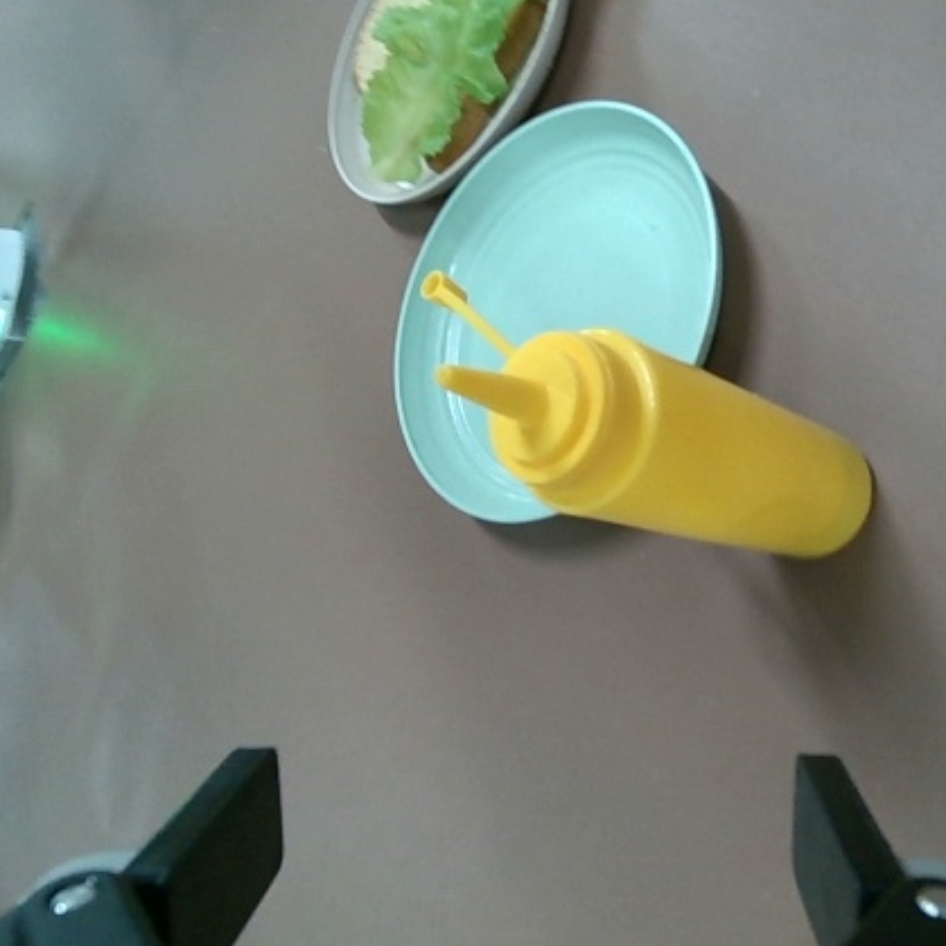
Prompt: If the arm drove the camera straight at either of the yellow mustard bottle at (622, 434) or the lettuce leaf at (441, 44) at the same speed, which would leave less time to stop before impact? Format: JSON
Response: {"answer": "the yellow mustard bottle"}

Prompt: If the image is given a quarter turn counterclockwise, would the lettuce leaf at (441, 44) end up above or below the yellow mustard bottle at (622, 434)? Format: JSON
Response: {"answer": "below"}

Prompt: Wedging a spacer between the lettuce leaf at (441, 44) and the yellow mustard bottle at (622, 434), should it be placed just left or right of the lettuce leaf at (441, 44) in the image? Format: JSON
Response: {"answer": "right"}

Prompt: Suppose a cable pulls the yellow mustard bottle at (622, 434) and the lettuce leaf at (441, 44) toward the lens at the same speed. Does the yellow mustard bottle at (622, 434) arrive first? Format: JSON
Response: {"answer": "yes"}

